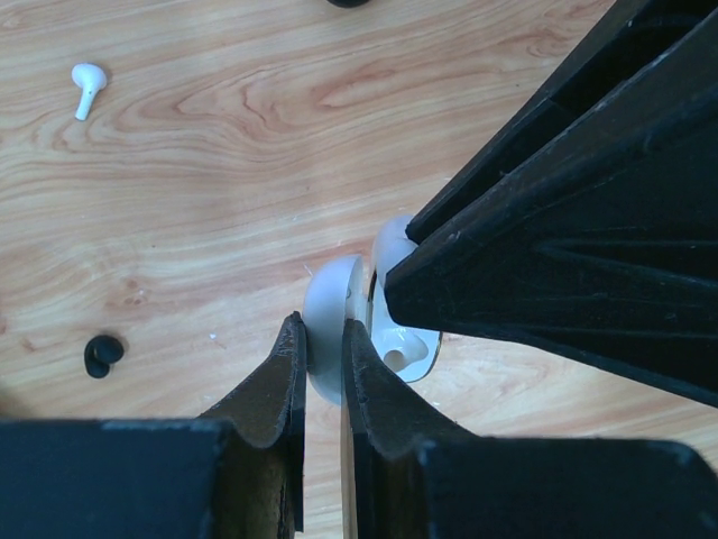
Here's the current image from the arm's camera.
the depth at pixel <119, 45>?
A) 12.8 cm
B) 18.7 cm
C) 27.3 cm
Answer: C
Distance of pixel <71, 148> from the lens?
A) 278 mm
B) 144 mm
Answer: A
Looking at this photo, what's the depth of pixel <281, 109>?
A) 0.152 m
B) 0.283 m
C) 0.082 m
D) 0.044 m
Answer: B
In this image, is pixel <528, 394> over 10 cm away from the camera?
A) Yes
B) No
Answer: A
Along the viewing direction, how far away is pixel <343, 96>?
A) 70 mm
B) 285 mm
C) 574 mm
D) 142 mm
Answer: B
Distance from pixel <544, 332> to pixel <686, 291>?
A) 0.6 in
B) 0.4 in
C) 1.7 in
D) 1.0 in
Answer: D
